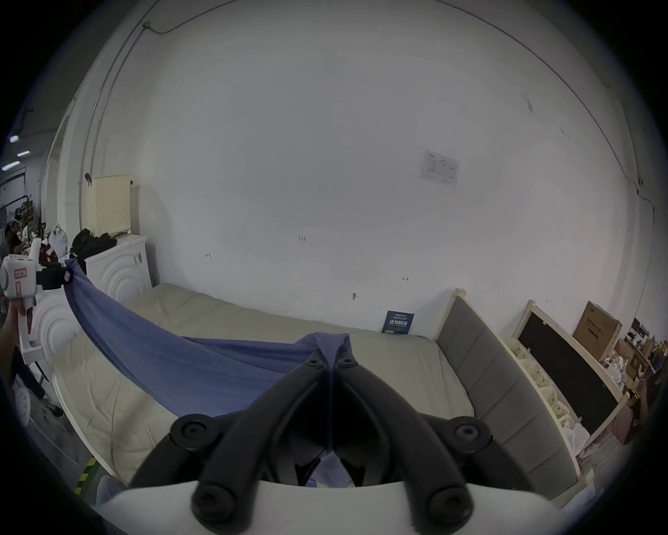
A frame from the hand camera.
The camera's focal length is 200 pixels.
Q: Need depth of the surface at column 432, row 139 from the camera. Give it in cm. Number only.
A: 82.7
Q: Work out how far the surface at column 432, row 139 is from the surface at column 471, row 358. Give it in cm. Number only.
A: 111.2
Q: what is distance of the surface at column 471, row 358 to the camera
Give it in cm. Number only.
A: 69.4
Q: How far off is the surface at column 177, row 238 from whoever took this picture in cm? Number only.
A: 112.2
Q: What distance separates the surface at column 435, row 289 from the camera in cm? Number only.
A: 108.3
